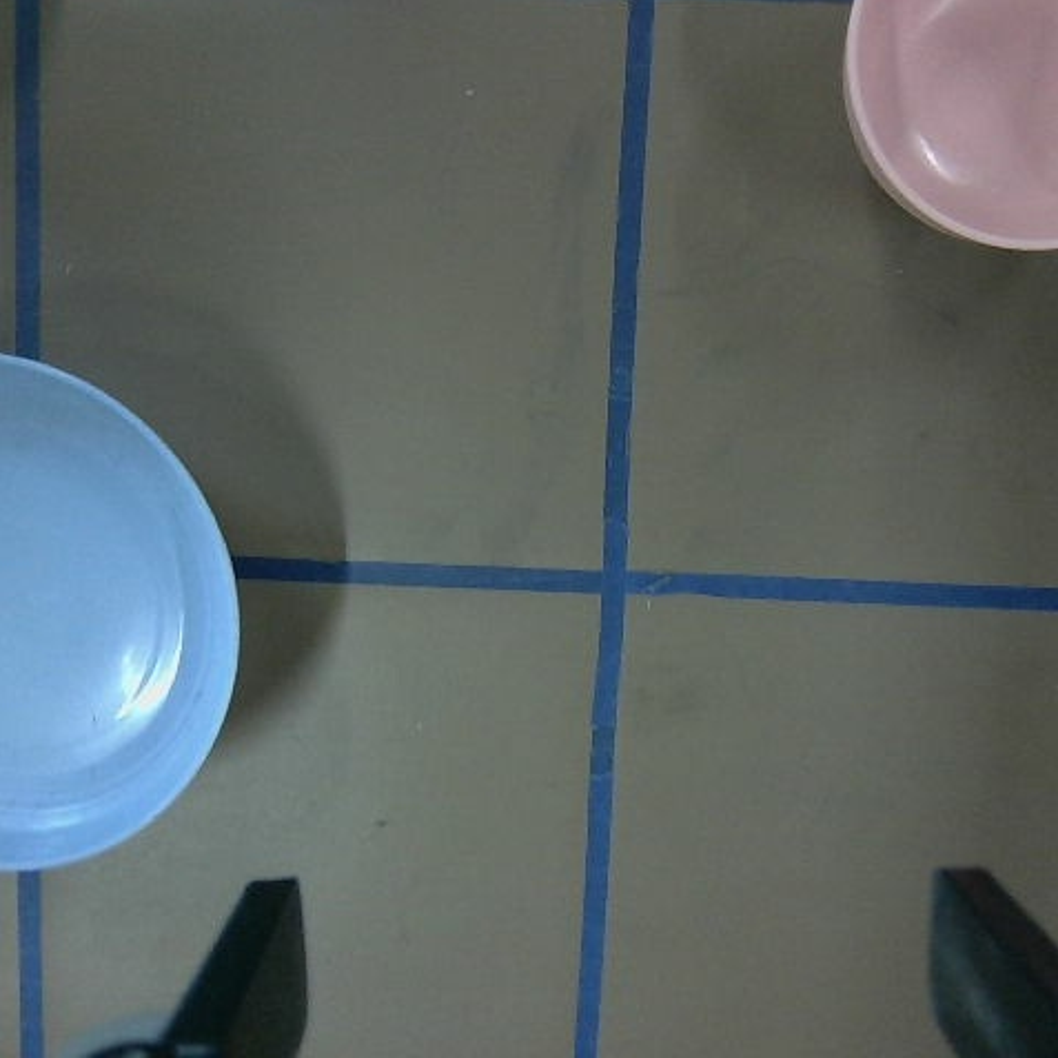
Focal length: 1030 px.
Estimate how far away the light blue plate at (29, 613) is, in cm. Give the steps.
Actual size ≈ 19.9 cm
Edge pixels: (28, 362), (28, 868)
Apparent size = 868 − 362 = 506 px
Distance = focal length × actual size ÷ apparent size = 1030 × 19.9 ÷ 506 = 40.5 cm
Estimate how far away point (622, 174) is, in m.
0.415
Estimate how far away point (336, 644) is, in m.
0.437
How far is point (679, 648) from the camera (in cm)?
43.5
